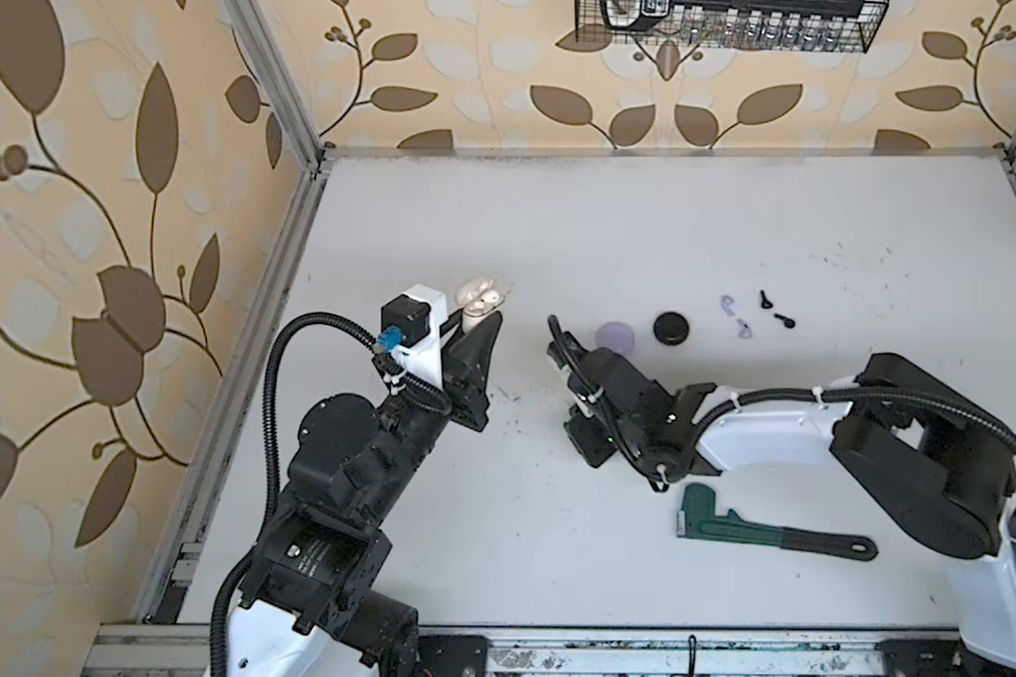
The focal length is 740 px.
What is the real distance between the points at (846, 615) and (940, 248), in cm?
55.0
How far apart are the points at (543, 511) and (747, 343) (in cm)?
34.1
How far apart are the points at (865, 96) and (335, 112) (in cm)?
84.9
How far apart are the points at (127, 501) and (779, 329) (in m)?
0.805
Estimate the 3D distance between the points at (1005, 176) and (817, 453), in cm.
86.3
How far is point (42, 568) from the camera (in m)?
0.713
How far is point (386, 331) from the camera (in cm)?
57.5
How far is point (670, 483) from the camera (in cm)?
70.0
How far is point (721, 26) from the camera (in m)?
0.886
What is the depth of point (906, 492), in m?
0.499
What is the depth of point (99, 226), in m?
0.788
